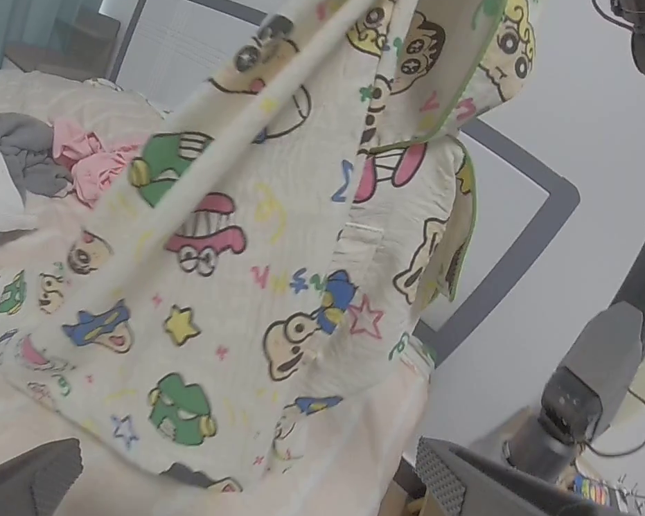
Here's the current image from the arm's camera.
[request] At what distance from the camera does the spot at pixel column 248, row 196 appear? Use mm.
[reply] 165 millimetres.
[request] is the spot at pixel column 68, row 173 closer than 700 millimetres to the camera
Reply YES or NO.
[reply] YES.
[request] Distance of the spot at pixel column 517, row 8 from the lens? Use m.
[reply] 0.128 metres.
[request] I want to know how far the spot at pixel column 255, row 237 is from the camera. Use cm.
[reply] 16.9 centimetres.
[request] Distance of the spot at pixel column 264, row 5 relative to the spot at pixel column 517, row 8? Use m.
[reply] 1.012 metres.
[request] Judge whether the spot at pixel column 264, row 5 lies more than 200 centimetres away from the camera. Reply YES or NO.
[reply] NO.
